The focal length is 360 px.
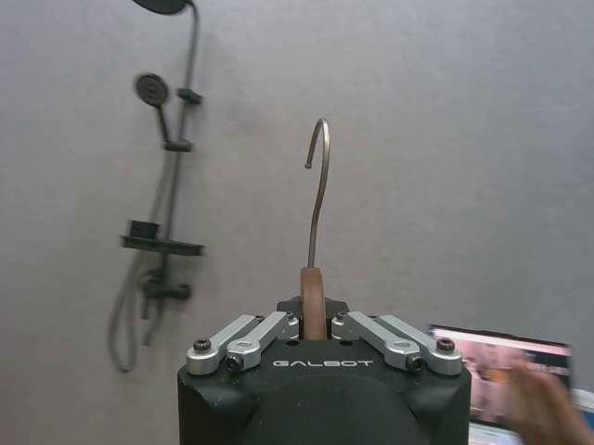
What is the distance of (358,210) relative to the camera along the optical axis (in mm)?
1226

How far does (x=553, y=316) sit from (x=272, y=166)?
3.303 feet

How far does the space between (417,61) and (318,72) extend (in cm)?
33.1

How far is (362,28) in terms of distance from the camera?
125.3 cm

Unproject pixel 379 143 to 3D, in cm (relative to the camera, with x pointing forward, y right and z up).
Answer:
(122.2, 28.7, 27.4)

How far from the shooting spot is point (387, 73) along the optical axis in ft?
4.028

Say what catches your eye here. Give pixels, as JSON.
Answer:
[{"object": "metal hook", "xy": [321, 186]}]

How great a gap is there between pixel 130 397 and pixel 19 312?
0.601 meters

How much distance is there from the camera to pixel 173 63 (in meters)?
1.401

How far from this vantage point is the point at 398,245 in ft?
3.914

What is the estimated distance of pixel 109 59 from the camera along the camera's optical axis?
146.3 cm

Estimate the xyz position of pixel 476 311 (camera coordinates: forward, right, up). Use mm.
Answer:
(1135, 572, -274)

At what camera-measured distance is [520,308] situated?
3.641 feet

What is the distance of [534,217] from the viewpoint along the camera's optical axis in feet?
3.656

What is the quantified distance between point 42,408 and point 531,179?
197.4 cm
